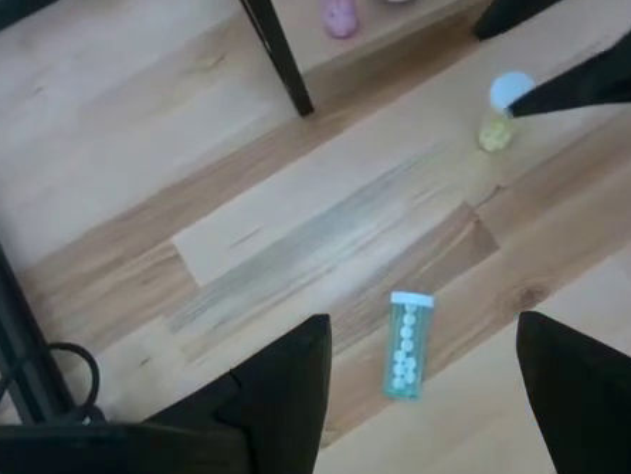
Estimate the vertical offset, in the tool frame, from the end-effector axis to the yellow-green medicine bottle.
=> That's 5.7 cm up, gripper frame.
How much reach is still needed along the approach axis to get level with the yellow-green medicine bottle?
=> 18.9 cm or so.
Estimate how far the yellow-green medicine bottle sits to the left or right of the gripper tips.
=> Maybe 6.7 cm right.
